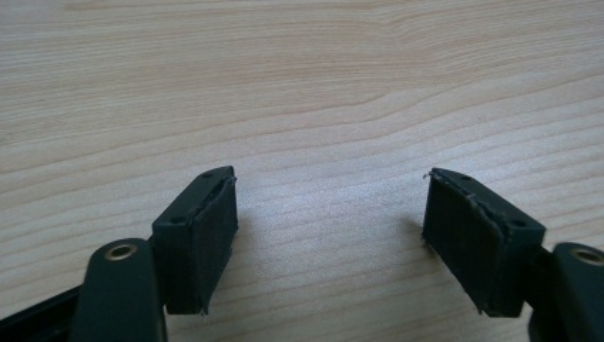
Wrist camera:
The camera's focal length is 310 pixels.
the surface at 482,91 compared to the surface at 302,272, nearer: the surface at 302,272
viewer distance to the surface at 402,254: 0.10 metres
the surface at 406,237 distance from viewpoint: 0.11 metres
the surface at 573,201 camera distance: 0.11 metres
measured depth of the surface at 423,268: 0.10 metres
the surface at 24,207 camera distance: 0.11 metres
